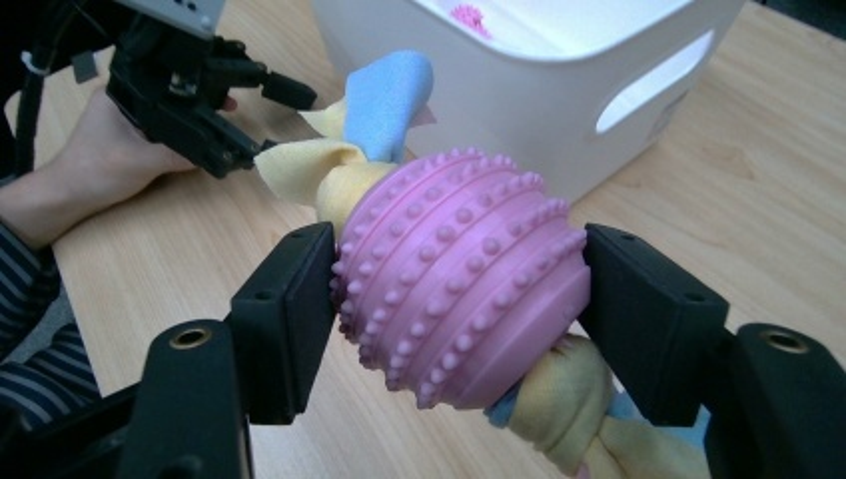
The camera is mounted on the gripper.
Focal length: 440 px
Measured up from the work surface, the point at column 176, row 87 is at 85 millimeters.
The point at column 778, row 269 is 0 millimeters above the work surface.
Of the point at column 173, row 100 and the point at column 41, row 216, the point at column 173, row 100 is higher.
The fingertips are 156 millimeters off the work surface.
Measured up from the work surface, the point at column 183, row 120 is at 78 millimeters.
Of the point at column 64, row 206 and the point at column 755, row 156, the point at column 755, row 156 is lower.
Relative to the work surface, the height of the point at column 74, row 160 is 52 millimeters.
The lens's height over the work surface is 257 millimeters.
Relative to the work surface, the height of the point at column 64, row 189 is 40 millimeters.
